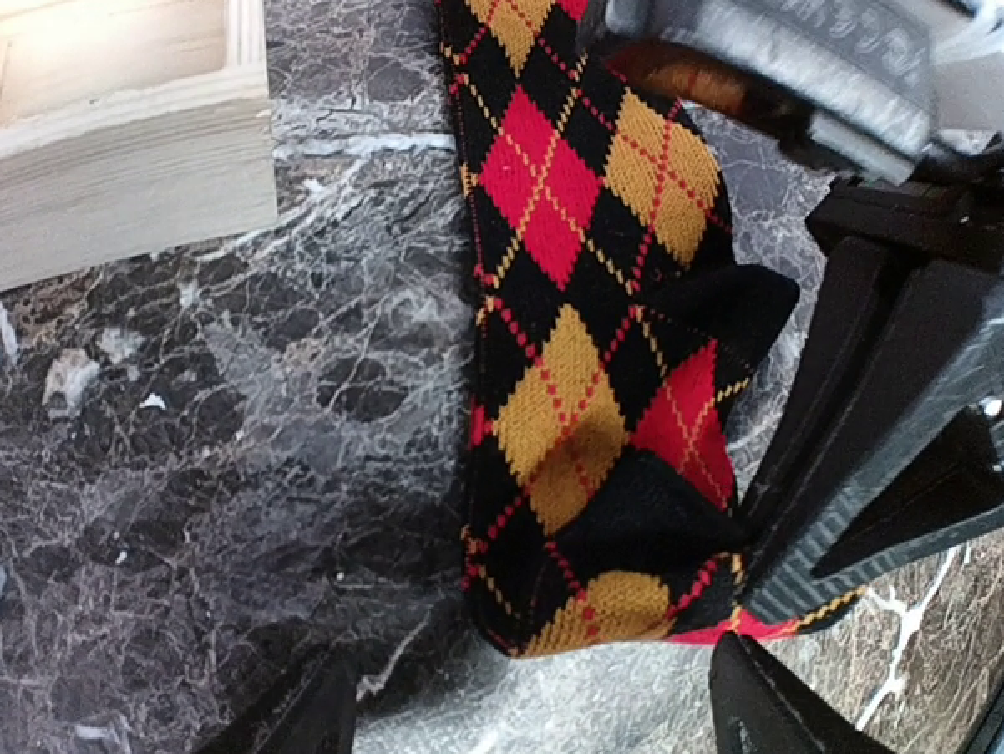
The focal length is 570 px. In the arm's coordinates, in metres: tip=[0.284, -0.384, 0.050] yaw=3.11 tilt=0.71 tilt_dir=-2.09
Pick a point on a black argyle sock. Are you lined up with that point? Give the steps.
Black argyle sock: at (585, 351)
Spot straight below the gripper: (488, 639)
Offset right in the image ≈ 0.027 m
Offset up in the image ≈ 0.066 m
Image right, in the arm's axes = (cos(yaw), sin(yaw)) = (cos(3.11), sin(3.11)) = (-1.000, 0.032)
Image up, in the arm's axes = (-sin(yaw), cos(yaw)) = (-0.032, -1.000)
Move = offset right × image right + offset up × image up = 0.027 × (-1.000, 0.032) + 0.066 × (-0.032, -1.000) = (-0.029, -0.065) m
New position = tip + move = (0.284, -0.384) + (-0.029, -0.065) = (0.255, -0.449) m
Distance to move = √((-0.029)² + (-0.065)²) = 0.071 m
Lined up (within 0.02 m)? 0.071 ≥ 0.02, so no
